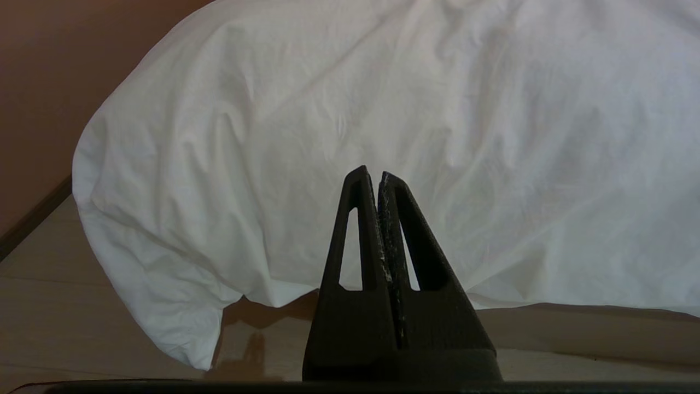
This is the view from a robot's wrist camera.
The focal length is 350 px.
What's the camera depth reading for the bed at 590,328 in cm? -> 63 centimetres
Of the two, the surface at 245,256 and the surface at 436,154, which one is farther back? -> the surface at 245,256
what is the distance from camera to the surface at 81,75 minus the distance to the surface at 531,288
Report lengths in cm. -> 70 centimetres
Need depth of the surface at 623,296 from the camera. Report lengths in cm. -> 36 centimetres
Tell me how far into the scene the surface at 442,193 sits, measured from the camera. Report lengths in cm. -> 34 centimetres
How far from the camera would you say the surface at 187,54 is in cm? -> 36 centimetres
